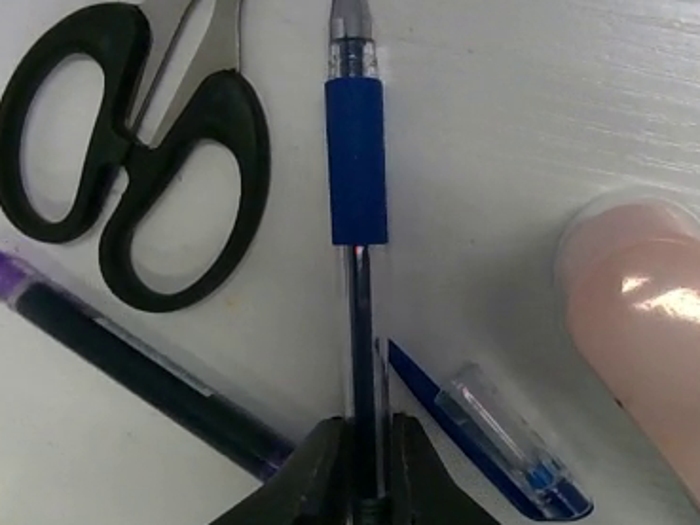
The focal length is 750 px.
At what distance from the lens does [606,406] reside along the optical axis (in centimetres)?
13.5

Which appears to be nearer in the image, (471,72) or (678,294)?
(678,294)

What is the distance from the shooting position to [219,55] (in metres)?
0.146

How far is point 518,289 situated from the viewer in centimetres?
13.7

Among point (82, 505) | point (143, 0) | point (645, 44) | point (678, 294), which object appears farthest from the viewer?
point (82, 505)

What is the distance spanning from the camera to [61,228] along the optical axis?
0.525 ft

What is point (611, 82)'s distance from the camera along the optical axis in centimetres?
12.8

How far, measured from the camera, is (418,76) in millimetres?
138

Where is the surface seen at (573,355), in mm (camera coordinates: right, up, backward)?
(41, -17, -136)

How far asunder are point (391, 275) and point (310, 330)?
0.068ft

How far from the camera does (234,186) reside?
5.95 inches

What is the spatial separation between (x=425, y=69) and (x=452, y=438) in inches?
2.72

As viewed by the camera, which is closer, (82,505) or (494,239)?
(494,239)

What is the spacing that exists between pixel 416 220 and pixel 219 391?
5.7 centimetres

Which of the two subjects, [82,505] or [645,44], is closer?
[645,44]

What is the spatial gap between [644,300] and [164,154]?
3.80 inches

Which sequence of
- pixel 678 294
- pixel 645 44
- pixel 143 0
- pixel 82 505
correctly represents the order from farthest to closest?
1. pixel 82 505
2. pixel 143 0
3. pixel 645 44
4. pixel 678 294

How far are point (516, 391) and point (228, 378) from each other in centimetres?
6.0

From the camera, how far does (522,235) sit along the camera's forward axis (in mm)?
136

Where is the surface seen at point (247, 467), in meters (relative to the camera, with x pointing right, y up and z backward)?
(-0.021, -0.043, -0.154)

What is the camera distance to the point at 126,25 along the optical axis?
0.149 meters

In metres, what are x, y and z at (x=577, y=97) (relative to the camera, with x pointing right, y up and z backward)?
(0.039, 0.028, -0.130)

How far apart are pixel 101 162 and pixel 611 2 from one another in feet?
0.327
